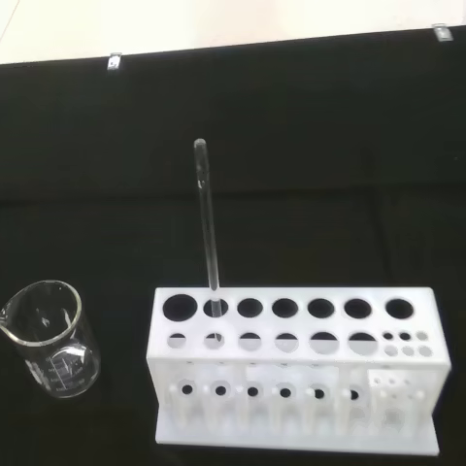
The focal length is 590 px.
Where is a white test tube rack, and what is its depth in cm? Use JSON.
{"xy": [293, 370], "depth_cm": 47.1}
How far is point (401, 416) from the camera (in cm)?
47.9
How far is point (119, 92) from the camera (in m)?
0.90
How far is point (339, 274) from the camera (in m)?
0.61
